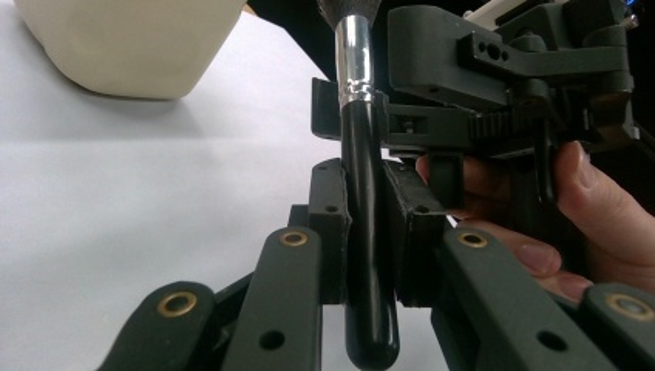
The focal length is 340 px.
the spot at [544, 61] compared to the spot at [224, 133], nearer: The spot at [544, 61].
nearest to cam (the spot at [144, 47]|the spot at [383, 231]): The spot at [383, 231].
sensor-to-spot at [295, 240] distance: 0.07 m.
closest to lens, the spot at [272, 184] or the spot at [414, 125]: The spot at [414, 125].
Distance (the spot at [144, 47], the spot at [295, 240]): 0.15 m.
